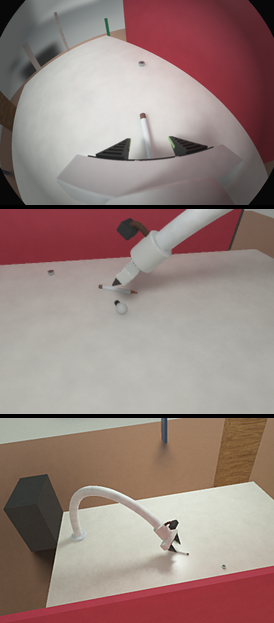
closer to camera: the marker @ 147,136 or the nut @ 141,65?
The closer one is the marker.
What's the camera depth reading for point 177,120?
Point 177,120 sits about 17.7 centimeters away.
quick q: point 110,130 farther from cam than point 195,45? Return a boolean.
False
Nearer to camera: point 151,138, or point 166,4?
That would be point 151,138.
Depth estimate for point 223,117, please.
Point 223,117 sits about 17.0 centimeters away.
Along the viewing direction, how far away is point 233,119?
Its depth is about 16.3 centimeters.
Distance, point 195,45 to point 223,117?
Around 33.4 centimeters.
